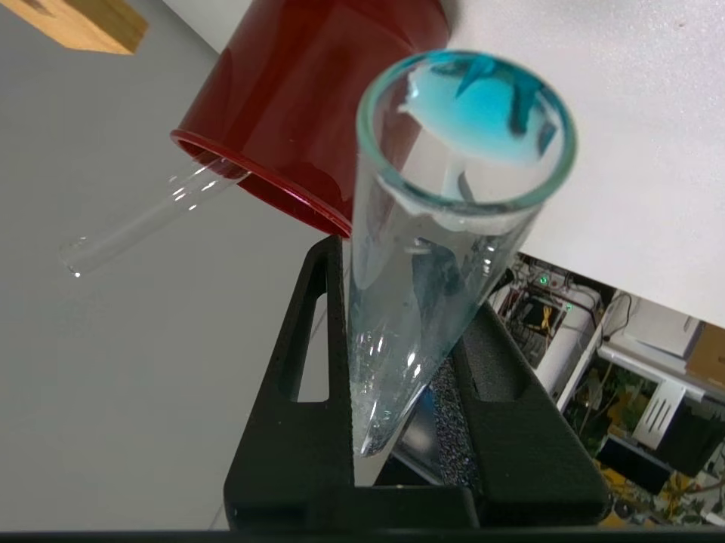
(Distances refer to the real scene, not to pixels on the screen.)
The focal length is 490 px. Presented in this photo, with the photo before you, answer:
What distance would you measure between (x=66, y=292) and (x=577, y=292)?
9.210 feet

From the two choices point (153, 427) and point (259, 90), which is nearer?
point (259, 90)

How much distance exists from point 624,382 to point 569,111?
306.4cm

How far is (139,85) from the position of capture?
32.7cm

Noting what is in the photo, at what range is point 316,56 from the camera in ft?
0.524

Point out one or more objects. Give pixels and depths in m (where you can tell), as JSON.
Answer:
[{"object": "empty clear tube", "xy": [150, 219]}, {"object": "dark red cup", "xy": [309, 97], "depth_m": 0.159}]

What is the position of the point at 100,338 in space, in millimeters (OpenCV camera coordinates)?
(-208, 53, 378)

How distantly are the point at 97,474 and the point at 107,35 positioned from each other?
0.441 m

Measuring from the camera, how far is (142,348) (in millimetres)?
412

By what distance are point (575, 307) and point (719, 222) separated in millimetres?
2753

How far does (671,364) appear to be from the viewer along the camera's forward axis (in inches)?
100.73

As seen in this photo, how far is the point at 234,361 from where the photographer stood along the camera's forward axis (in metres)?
0.507

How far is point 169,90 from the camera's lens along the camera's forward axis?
0.345 metres

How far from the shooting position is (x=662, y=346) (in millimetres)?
2585

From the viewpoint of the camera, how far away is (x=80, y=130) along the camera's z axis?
12.19 inches

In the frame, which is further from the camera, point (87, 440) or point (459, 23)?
point (87, 440)

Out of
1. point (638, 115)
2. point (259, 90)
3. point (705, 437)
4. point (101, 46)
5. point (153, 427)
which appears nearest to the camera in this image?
point (101, 46)

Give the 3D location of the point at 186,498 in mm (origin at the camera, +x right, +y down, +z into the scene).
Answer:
(-196, 252, 532)
